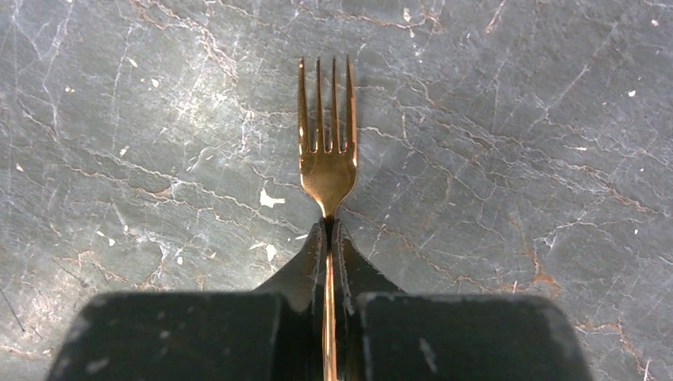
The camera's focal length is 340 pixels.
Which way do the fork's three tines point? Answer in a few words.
It has four tines, pointing up.

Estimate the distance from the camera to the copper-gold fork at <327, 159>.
5.5 inches.

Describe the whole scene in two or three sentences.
A shiny copper-gold fork lies on a grey, marble-like surface with white and rusty-brown veins. Its tines point toward the top of the photo, and the dark fingers of a gripper reach in from the bottom around its handle.

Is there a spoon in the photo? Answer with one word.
No

